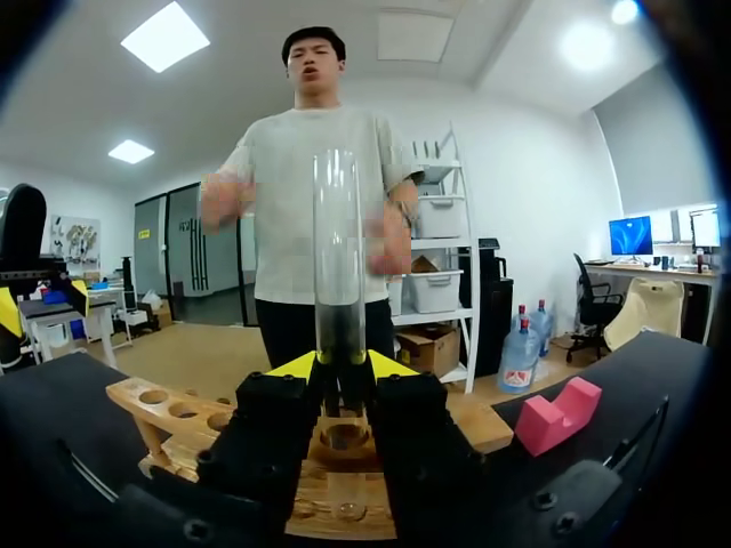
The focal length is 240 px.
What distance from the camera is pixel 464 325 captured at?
4.711 ft

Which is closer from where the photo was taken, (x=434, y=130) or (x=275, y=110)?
(x=434, y=130)

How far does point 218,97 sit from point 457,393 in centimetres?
350.6

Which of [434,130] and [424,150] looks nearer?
[424,150]

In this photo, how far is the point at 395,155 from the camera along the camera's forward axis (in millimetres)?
577

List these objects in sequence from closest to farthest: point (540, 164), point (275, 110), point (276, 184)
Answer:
1. point (276, 184)
2. point (540, 164)
3. point (275, 110)

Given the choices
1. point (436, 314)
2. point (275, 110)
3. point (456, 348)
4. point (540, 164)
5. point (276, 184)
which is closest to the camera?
point (276, 184)

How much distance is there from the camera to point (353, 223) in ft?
0.356

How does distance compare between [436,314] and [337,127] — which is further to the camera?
[436,314]

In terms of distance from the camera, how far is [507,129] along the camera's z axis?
1584 mm

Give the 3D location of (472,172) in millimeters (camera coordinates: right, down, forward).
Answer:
(981, -750, 1665)

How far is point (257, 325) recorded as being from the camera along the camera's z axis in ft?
10.584

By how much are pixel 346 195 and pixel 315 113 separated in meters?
0.590

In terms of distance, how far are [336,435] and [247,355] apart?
2.440 m

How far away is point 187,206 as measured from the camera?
3.247m

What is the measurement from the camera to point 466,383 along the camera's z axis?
1.300 meters

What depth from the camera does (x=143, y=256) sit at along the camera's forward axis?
332.2 cm

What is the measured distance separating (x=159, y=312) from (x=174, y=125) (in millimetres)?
2692

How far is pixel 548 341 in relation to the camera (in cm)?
144.5

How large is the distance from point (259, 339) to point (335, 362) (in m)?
2.875

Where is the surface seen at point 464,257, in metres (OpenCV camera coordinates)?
(0.776, -0.058, 1.521)

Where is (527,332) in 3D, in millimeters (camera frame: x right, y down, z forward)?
(1075, 407, 1140)

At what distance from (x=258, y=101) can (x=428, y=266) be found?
2471 millimetres
